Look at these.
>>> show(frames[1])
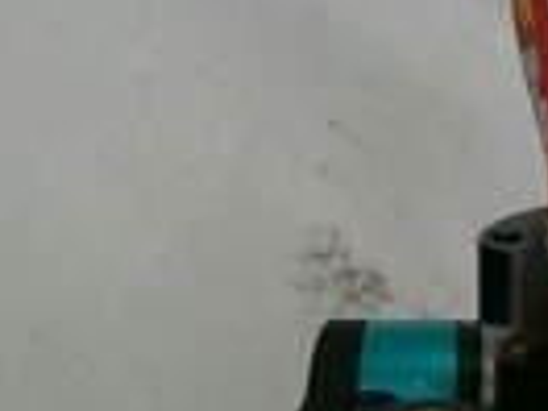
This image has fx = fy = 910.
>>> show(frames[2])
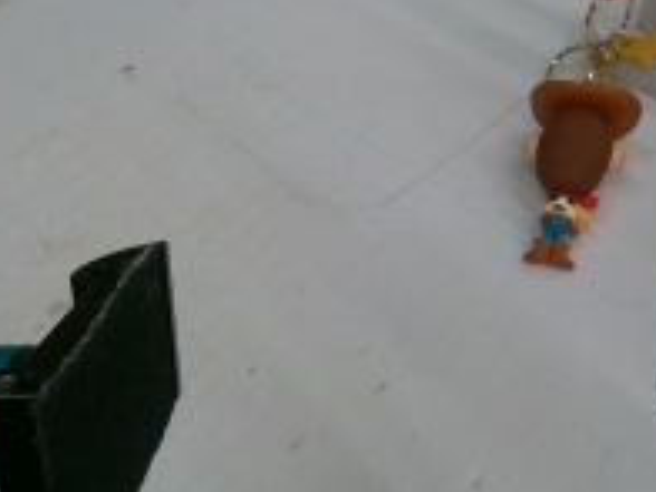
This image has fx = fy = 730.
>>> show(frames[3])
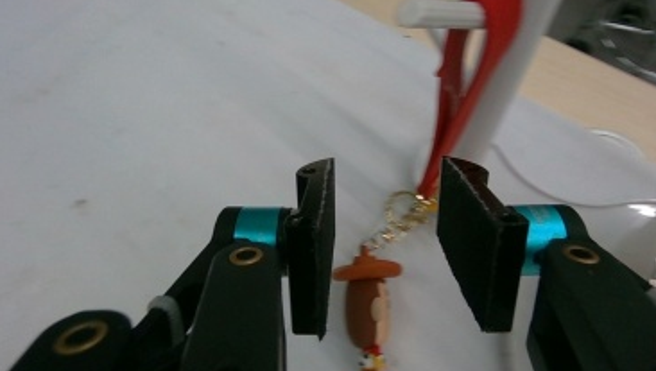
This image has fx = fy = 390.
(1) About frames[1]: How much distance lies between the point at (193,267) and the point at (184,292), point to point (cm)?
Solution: Around 0.5 cm.
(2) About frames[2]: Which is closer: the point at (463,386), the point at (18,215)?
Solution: The point at (463,386).
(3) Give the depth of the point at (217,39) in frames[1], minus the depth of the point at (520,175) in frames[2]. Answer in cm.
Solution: -8.1 cm.
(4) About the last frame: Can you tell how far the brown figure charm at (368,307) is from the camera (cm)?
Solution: Around 19.4 cm.
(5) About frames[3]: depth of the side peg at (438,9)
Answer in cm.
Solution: Around 9.6 cm.
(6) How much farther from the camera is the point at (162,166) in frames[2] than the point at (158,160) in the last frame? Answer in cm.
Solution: 4.2 cm.
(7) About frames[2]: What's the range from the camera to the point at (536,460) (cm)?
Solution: Around 20.9 cm.
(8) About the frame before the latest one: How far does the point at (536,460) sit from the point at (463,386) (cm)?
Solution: Around 3.2 cm.
